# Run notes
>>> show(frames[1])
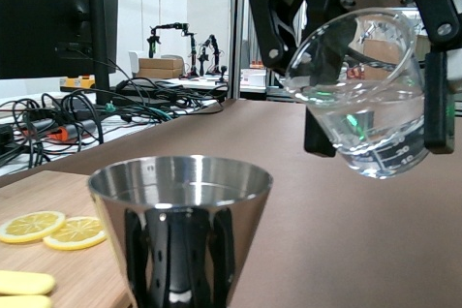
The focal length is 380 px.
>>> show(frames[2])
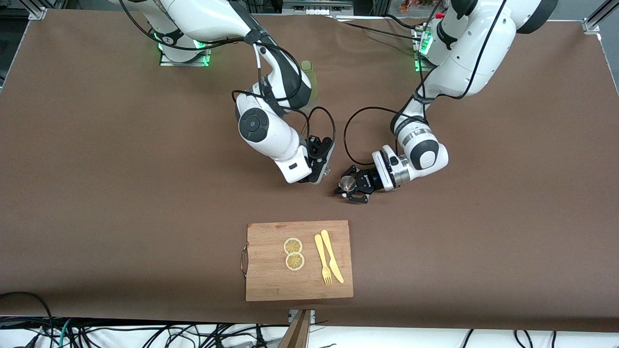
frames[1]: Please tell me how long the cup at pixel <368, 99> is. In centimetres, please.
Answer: Roughly 9.1 cm at its longest.
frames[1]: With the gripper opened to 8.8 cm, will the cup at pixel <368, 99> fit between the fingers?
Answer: Yep.
